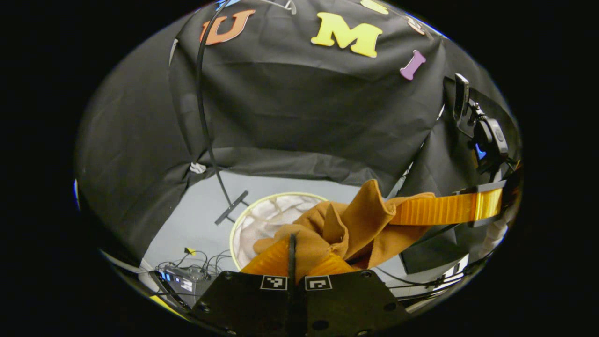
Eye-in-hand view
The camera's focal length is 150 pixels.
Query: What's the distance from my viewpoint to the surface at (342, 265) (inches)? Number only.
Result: 3.3
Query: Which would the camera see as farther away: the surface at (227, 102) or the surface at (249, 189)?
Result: surface at (249, 189)
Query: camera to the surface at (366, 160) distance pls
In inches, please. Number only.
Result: 39.3
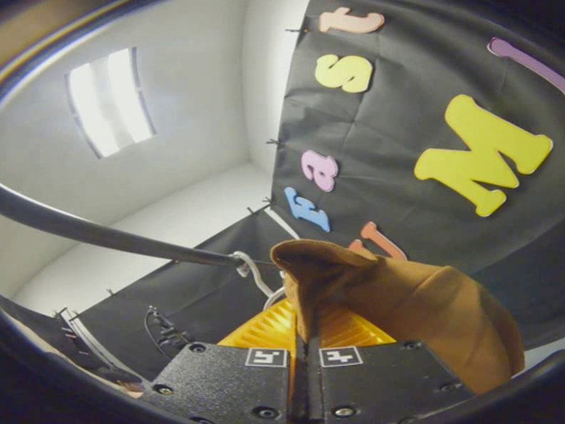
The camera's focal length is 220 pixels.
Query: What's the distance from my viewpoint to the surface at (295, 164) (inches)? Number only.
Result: 39.1
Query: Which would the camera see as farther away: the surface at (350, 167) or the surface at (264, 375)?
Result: surface at (350, 167)
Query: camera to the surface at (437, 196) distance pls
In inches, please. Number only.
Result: 20.2
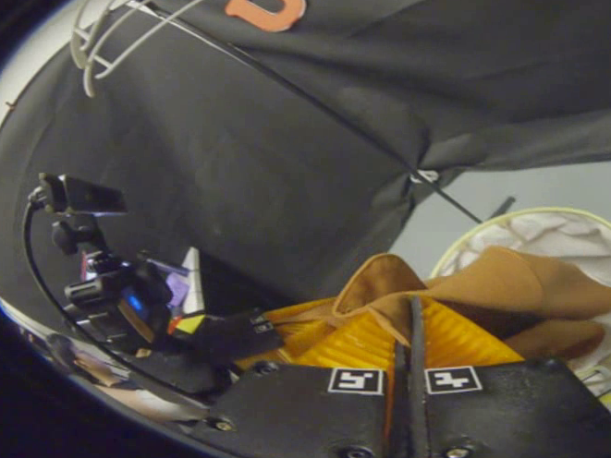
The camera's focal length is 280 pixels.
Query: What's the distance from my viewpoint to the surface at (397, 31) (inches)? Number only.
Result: 22.2
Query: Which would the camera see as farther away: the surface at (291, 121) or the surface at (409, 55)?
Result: surface at (291, 121)
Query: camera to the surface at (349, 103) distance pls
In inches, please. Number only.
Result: 33.6
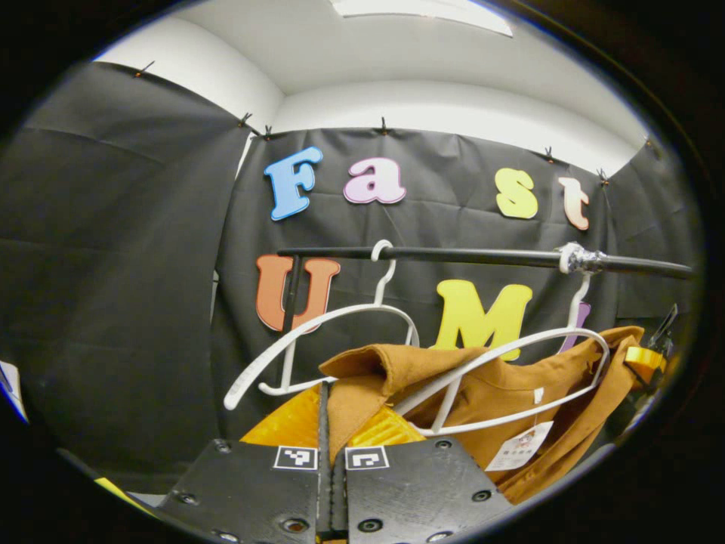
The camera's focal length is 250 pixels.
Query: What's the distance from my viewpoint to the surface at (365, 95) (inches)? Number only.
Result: 50.7
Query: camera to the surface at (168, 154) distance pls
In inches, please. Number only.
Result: 20.1
